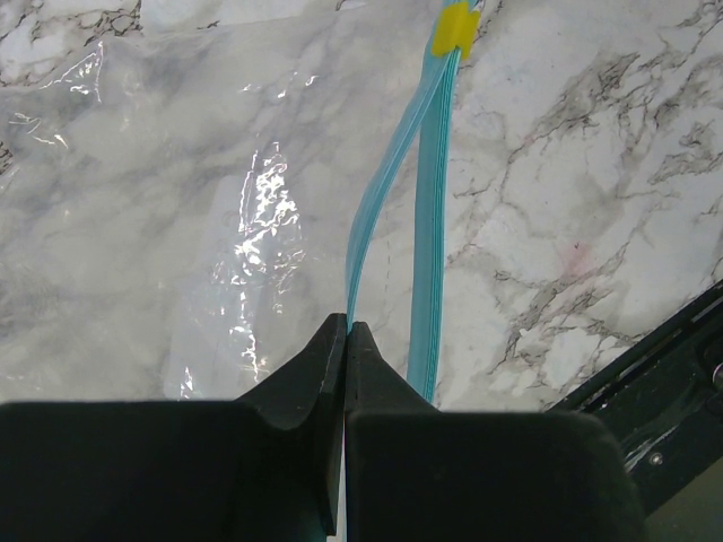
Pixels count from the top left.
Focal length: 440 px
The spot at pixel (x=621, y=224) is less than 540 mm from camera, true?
Yes

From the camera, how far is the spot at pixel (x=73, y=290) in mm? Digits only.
295

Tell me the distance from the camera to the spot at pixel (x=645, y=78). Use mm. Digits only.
347

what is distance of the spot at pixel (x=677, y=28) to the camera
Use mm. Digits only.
346

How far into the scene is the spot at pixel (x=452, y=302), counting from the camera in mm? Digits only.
344

